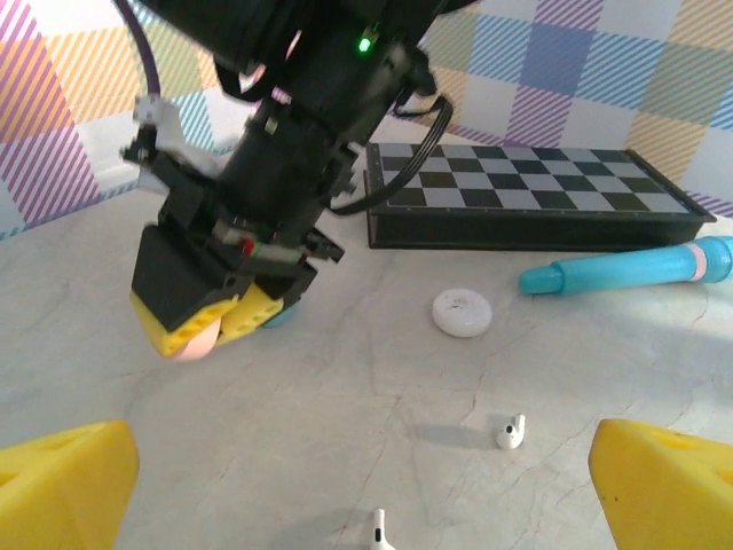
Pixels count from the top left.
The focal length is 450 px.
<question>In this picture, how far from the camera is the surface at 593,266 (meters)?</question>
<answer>0.405 meters</answer>
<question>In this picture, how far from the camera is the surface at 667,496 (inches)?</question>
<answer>2.8 inches</answer>
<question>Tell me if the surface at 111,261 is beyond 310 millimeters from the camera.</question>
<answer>yes</answer>
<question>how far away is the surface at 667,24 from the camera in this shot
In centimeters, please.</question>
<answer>56.3 centimeters</answer>
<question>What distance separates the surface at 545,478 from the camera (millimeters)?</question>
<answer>280 millimeters</answer>
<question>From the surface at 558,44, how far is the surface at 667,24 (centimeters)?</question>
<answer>13.1 centimeters</answer>
